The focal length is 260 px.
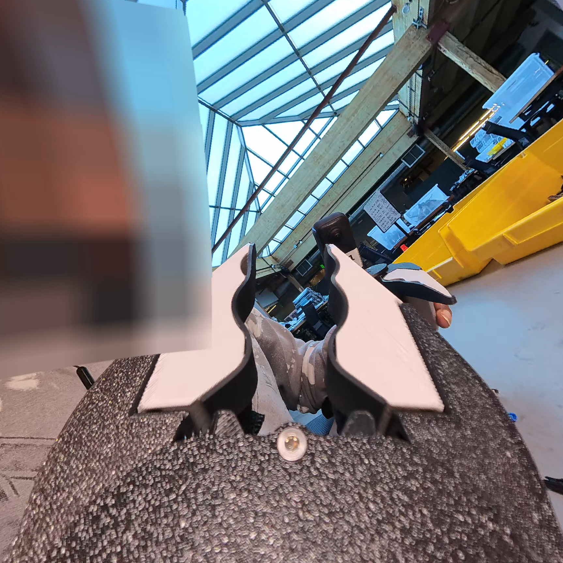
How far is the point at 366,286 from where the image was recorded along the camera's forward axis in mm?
102

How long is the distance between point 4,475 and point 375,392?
275mm

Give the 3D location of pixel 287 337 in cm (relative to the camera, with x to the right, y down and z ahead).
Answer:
(1.4, 11.7, 55.3)

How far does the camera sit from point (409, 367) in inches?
2.79

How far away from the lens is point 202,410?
0.065 meters

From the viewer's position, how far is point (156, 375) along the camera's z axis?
7.1cm

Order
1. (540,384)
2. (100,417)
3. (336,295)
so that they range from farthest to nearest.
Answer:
1. (540,384)
2. (336,295)
3. (100,417)

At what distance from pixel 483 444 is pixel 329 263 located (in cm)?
8.7

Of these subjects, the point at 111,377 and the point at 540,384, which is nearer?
the point at 111,377

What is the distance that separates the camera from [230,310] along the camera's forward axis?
9.2cm

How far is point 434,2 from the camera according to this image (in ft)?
12.611

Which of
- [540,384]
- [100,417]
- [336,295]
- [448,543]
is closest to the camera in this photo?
[448,543]

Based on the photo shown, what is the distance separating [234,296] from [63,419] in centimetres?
24.0

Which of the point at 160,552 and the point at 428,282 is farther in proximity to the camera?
the point at 428,282

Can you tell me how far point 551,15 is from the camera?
14.876 feet

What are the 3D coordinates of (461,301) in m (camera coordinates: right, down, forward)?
(0.288, 0.031, 0.408)

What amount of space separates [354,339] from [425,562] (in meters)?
0.047

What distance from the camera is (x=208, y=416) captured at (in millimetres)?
66

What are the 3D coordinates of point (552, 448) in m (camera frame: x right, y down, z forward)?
(0.148, 0.091, 0.139)

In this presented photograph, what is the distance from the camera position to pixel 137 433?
5.9 centimetres

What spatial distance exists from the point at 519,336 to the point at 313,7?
6.331 m

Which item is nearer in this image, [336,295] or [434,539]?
[434,539]
